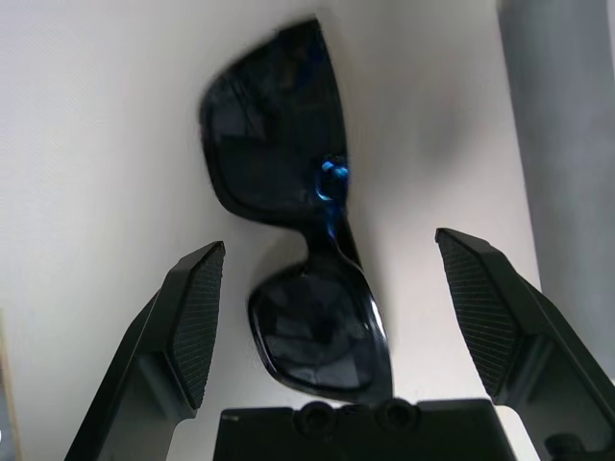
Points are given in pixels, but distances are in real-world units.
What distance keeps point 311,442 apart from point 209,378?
0.325ft

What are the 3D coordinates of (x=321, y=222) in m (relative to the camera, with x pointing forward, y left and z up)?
(0.128, -0.006, 0.003)

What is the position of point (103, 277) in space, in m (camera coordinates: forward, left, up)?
(0.139, 0.074, -0.017)

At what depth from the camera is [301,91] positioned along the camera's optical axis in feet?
0.397

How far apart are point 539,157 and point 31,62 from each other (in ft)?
0.605

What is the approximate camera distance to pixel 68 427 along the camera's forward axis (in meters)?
0.148

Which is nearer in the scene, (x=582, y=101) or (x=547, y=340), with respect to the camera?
(x=547, y=340)

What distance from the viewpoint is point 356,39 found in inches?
5.17

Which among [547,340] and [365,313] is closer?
[547,340]

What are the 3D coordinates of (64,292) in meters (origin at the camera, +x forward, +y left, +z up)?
(0.139, 0.088, -0.023)

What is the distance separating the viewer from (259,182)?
129mm

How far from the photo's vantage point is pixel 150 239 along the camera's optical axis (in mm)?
138

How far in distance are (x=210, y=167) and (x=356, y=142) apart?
0.053 m

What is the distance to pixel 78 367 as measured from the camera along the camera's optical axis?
144mm

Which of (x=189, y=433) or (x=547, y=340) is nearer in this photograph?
(x=547, y=340)

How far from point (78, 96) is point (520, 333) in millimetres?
147

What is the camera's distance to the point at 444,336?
0.507 feet

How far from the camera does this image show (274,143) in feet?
0.411

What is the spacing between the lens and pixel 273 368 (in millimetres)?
143

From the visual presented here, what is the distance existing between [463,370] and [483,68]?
0.395 feet

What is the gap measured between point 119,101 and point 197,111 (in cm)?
2.6
